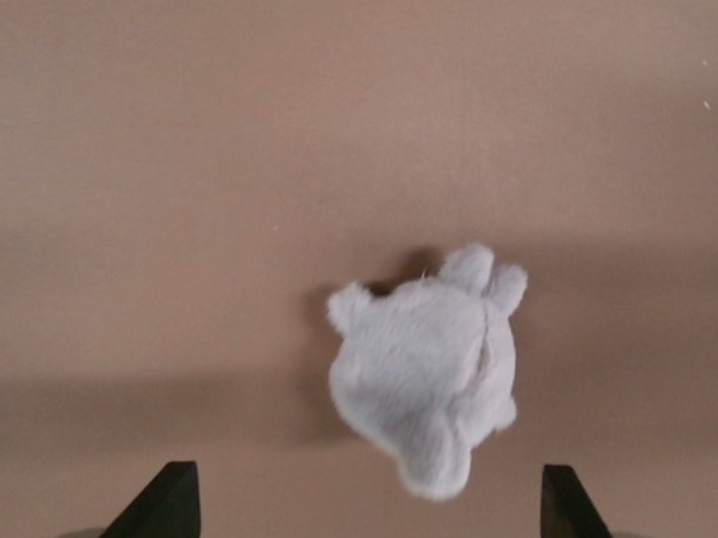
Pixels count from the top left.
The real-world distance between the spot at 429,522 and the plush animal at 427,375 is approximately 12 cm.
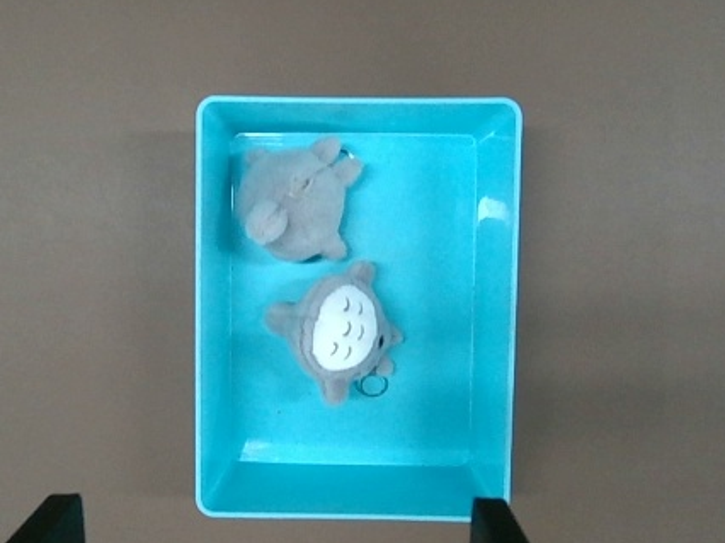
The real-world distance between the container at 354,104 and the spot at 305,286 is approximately 17 cm.
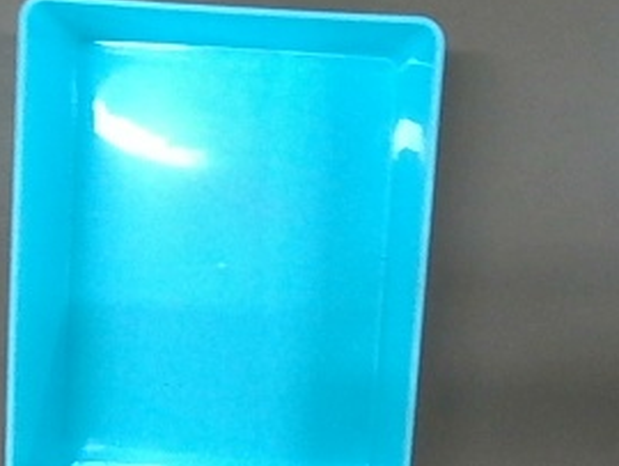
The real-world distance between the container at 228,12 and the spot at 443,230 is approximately 22 cm.
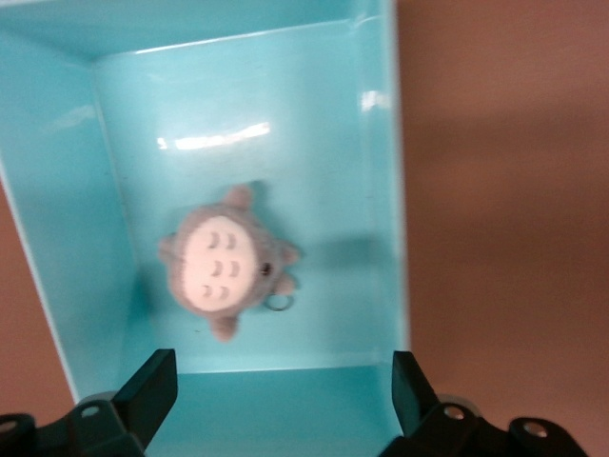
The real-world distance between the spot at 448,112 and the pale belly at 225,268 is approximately 21 cm.
